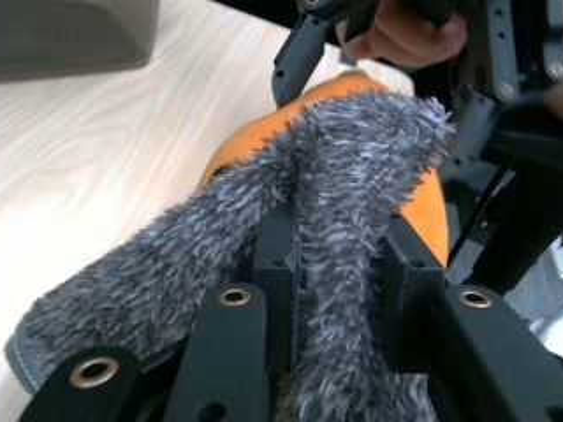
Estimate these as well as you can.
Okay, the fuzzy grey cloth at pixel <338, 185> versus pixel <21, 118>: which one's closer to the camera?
fuzzy grey cloth at pixel <338, 185>

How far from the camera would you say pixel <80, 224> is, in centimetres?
21

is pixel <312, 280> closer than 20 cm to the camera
Yes.

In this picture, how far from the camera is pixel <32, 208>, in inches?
8

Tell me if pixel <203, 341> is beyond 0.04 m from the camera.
Yes.

